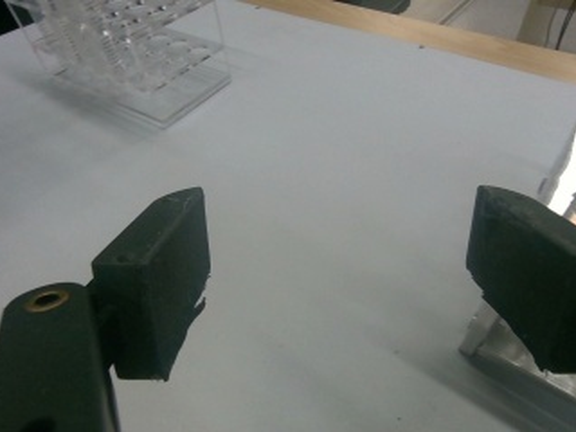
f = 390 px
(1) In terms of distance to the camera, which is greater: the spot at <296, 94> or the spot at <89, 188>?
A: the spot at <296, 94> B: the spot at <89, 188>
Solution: A
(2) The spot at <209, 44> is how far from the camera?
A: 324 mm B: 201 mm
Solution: A
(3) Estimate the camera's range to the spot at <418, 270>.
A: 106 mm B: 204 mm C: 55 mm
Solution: B
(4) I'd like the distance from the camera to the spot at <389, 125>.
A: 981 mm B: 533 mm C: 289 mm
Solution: C
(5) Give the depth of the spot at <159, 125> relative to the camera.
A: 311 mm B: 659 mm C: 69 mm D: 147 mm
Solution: A
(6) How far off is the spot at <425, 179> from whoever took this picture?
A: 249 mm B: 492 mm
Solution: A
